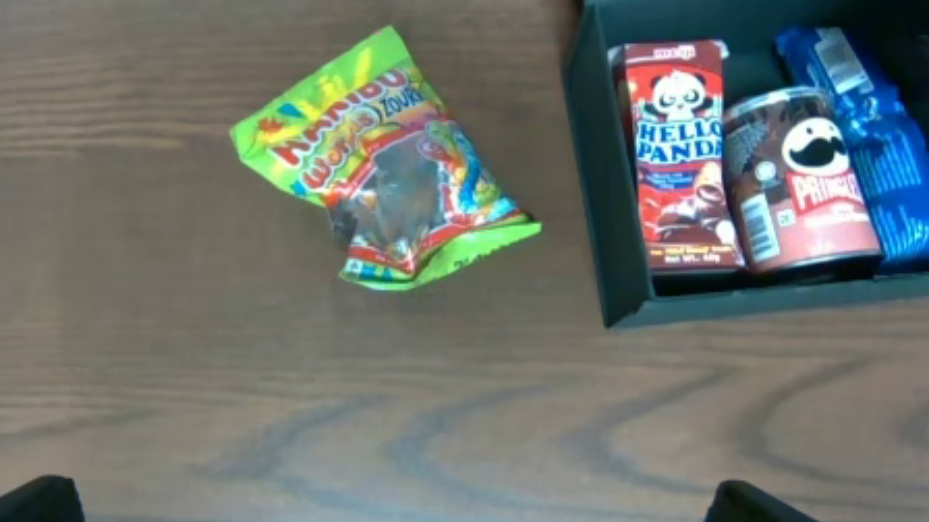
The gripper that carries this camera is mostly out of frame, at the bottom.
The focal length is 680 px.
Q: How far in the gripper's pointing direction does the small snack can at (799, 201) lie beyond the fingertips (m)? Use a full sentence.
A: Only counting the approach direction, the small snack can at (799, 201) is forward of the fingertip plane by 0.277 m.
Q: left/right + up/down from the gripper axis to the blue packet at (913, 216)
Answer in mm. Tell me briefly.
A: Shift 285 mm to the right and 58 mm down.
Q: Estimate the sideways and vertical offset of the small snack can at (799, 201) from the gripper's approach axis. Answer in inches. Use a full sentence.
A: Move the gripper 8.9 in to the right and 2.1 in down.
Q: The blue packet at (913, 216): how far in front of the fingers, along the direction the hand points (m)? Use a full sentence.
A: Counting only the direction the gripper points, the blue packet at (913, 216) is ahead of the jaw tips by 0.269 m.
